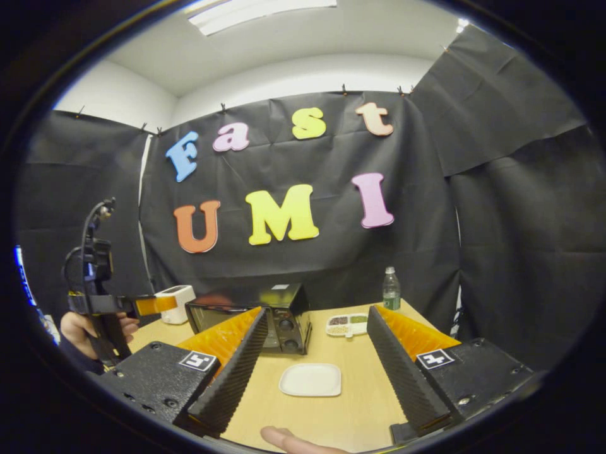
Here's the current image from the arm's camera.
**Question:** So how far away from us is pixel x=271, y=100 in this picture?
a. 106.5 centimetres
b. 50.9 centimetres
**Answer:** a

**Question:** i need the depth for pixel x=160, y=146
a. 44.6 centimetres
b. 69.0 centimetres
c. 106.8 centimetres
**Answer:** c

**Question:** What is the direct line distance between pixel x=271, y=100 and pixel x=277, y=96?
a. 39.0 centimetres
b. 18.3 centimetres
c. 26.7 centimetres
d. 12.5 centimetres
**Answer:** d

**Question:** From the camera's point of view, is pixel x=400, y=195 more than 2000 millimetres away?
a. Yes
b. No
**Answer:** b

